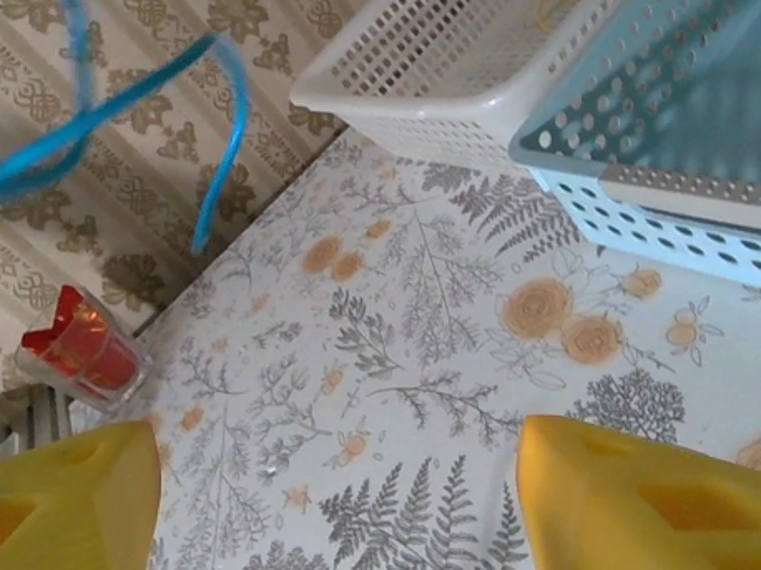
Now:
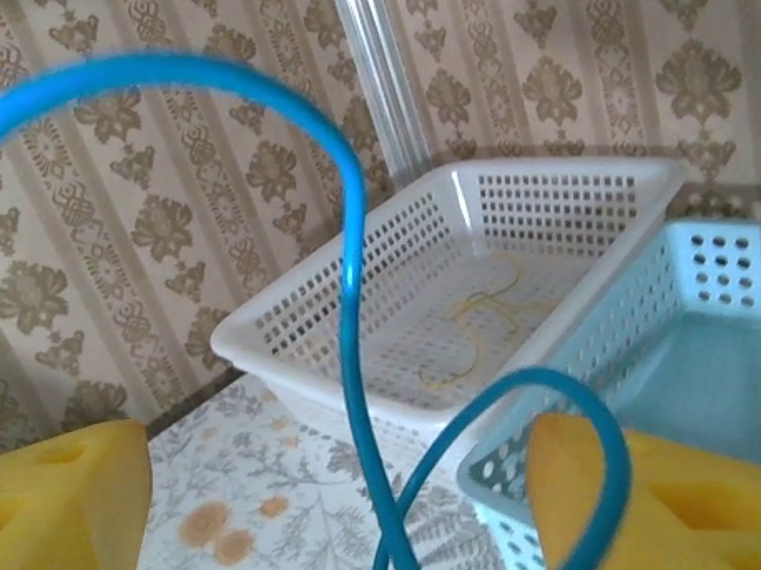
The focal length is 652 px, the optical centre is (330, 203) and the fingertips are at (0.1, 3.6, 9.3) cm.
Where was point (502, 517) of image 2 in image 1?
[560, 177]
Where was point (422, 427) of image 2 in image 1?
[475, 113]
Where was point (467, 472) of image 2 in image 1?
[520, 144]
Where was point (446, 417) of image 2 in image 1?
[493, 96]
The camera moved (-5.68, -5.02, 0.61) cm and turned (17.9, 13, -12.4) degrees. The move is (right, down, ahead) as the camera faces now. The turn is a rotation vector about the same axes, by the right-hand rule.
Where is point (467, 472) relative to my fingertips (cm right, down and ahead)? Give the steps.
Match in image 1: (520, 144)
Lens distortion: small
With the camera's turn undone = (520, 144) rotated by (-17.9, -13, 12.4) degrees = (356, 374)
Parallax in x = 356 − 467 = -111 px
Pixels from centre = 356 − 330 = 26 px
Depth = (focal length × move right − pixels from centre × move ahead) / parallax = (652 × (-5.68) − 26 × 0.61) / (-111) = (-3703.36 − 15.86) / (-111) = -3719.22 / (-111) = 33.5 cm
Right of the camera = (x − centre x) × depth / focal length = (467 − 330) × 33.5 / 652 = 7.0 cm
Down from the camera = (y − centre y) × depth / focal length = (472 − 203) × 33.5 / 652 = 13.8 cm
Offset = (right, down, depth) − fingertips = (7.0, 13.8, 33.5) − (0.1, 3.6, 9.3) = (6.9, 10.2, 24.2) cm
Is that point where the fingertips would close? no
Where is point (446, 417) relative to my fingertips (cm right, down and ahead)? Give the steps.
Match in image 1: (493, 96)
Lens distortion: small
With the camera's turn undone = (493, 96) rotated by (-17.9, -13, 12.4) degrees = (339, 322)
Parallax in x = 339 − 446 = -107 px
Pixels from centre = 339 − 330 = 9 px
Depth = (focal length × move right − pixels from centre × move ahead) / parallax = (652 × (-5.68) − 9 × 0.61) / (-107) = (-3703.36 − 5.49) / (-107) = -3708.85 / (-107) = 34.7 cm
Right of the camera = (x − centre x) × depth / focal length = (446 − 330) × 34.7 / 652 = 6.2 cm
Down from the camera = (y − centre y) × depth / focal length = (417 − 203) × 34.7 / 652 = 11.4 cm
Offset = (right, down, depth) − fingertips = (6.2, 11.4, 34.7) − (0.1, 3.6, 9.3) = (6.1, 7.8, 25.4) cm
Is that point where the fingertips would close? no
